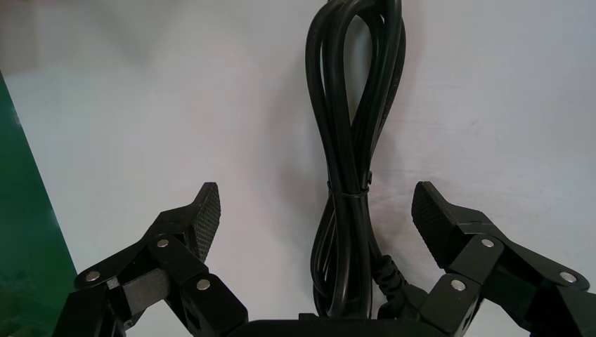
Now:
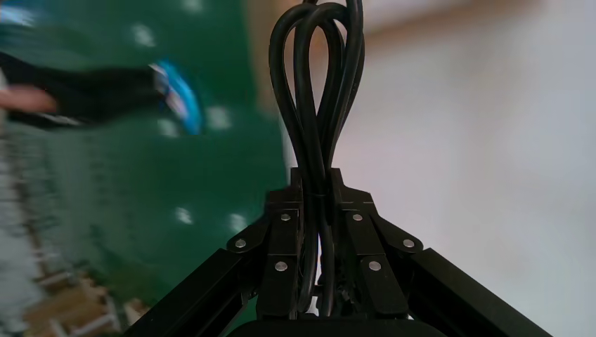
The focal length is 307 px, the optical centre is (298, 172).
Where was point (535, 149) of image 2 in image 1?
[240, 86]
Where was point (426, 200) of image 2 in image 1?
[160, 165]
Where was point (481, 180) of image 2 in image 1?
[202, 132]
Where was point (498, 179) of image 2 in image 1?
[216, 129]
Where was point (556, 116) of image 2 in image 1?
[248, 40]
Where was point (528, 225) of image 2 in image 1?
[253, 183]
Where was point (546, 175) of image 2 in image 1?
[256, 120]
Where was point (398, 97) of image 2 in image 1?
[98, 28]
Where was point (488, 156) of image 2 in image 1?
[200, 100]
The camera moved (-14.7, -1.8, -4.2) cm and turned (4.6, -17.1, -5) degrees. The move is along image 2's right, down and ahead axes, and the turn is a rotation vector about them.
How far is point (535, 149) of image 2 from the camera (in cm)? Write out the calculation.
Same point in image 1: (240, 86)
Lens distortion: small
With the camera's turn undone = (240, 86) rotated by (-4.6, 17.1, 5) degrees = (339, 112)
Parallax in x = 339 - 535 = -196 px
Pixels from centre = 339 - 298 = 41 px
Depth = (focal length * move right - pixels from centre * move ahead) / parallax = (307 * (-14.7) - 41 * (-4.2)) / (-196) = (-4512.9 - (-172.2)) / (-196) = -4340.7 / (-196) = 22.1 cm
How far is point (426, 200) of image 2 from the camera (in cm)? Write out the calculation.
Same point in image 1: (160, 165)
Lens distortion: small
With the camera's turn undone = (160, 165) rotated by (-4.6, 17.1, 5) degrees = (260, 182)
Parallax in x = 260 - 426 = -166 px
Pixels from centre = 260 - 298 = -38 px
Depth = (focal length * move right - pixels from centre * move ahead) / parallax = (307 * (-14.7) - (-38) * (-4.2)) / (-166) = (-4512.9 - 159.6) / (-166) = -4672.5 / (-166) = 28.1 cm
